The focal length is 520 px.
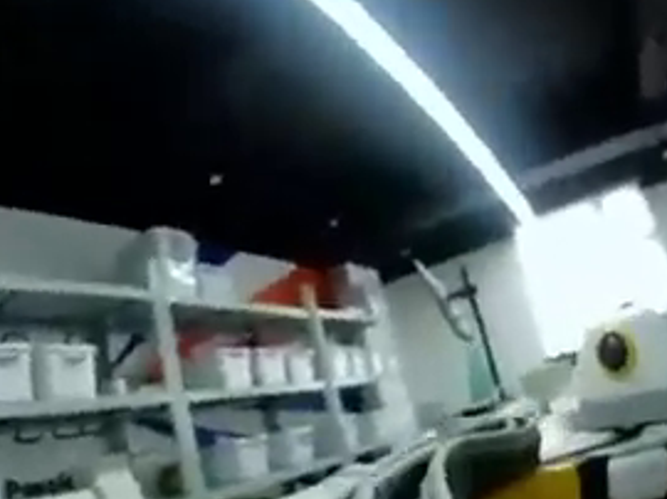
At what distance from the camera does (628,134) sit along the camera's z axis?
4.446m

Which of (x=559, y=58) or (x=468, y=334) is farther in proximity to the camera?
(x=559, y=58)

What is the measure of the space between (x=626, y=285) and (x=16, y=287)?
556.8cm

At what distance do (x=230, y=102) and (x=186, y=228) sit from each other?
55.92 inches

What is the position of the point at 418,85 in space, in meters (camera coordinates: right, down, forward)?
(0.491, -0.961, 2.910)

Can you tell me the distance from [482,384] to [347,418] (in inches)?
78.46

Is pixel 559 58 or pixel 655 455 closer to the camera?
pixel 655 455

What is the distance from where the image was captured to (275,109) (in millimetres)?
3124

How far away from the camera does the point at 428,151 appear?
161.95 inches

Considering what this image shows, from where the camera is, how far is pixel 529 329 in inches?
220.13

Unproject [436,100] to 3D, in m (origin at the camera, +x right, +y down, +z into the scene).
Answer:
(0.626, -0.932, 3.099)

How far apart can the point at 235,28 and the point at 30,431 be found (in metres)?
2.324

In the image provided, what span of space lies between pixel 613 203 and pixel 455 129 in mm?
2980

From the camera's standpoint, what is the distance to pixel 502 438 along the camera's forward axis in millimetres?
174

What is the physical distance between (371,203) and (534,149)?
1.588m

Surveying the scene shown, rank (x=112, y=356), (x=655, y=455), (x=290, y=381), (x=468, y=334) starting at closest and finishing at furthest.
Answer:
(x=655, y=455)
(x=468, y=334)
(x=112, y=356)
(x=290, y=381)

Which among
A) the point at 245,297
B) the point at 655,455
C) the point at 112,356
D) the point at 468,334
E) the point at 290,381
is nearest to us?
the point at 655,455

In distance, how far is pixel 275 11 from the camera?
2399mm

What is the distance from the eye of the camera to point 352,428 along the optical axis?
159.16 inches

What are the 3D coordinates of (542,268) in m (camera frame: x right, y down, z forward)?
(2.392, 0.135, 5.705)

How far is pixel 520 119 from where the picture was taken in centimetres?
394.9

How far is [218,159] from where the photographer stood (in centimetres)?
339.2

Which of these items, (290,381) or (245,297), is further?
(245,297)
